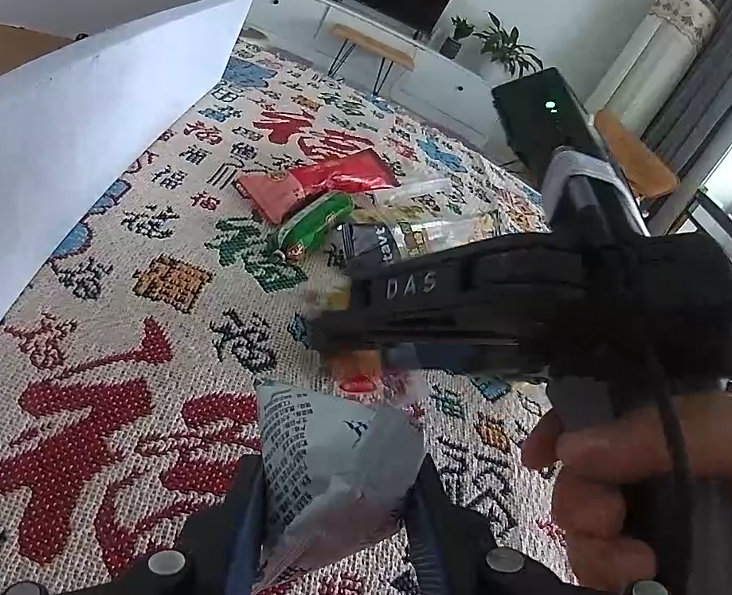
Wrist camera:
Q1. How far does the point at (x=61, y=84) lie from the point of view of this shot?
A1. 13.9 cm

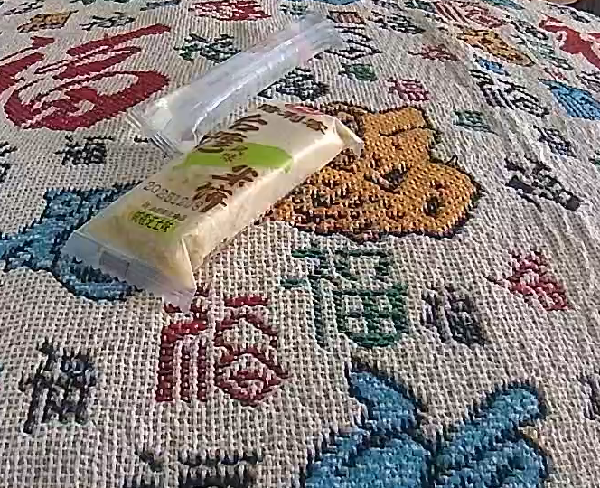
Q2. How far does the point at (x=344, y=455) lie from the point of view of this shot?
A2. 11.9 cm

